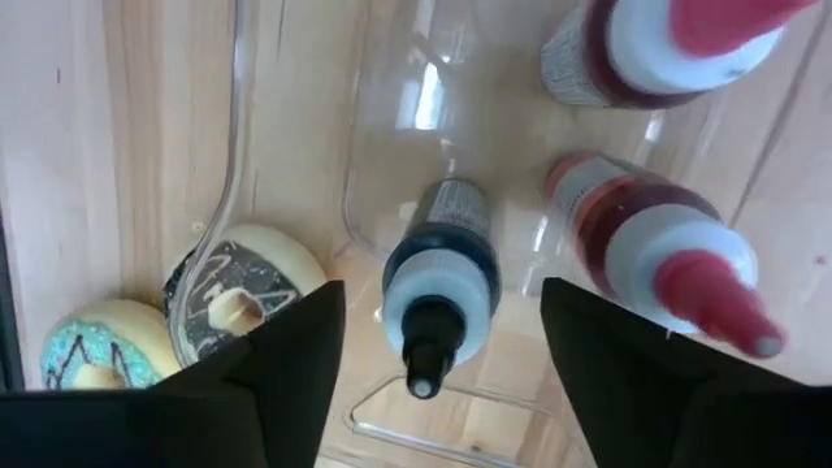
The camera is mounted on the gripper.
the doughnut located at (108,349) less than 4 inches from the end effector fingertips
Answer yes or no.
no
The distance from the gripper fingertips to the white cap located at (437,273) is what (inches)? Digits only.
0.6
